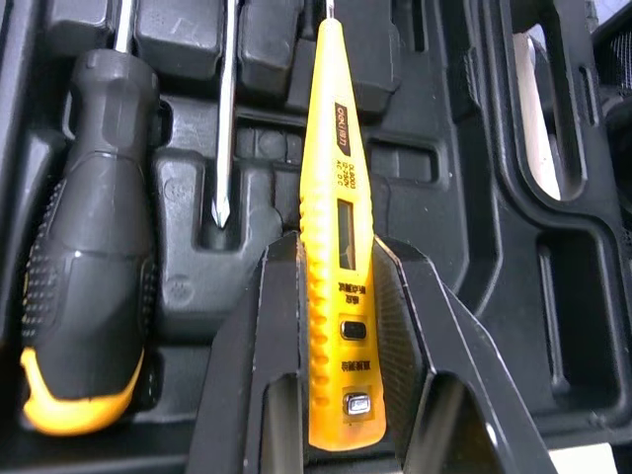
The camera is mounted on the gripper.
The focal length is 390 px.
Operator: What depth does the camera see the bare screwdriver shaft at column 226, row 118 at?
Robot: 11 cm
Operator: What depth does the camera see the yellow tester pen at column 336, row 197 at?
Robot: 10 cm
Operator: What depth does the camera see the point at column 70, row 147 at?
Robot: 9 cm
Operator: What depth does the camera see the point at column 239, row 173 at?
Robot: 11 cm
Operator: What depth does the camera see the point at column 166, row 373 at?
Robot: 9 cm
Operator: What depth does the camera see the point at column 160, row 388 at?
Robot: 9 cm
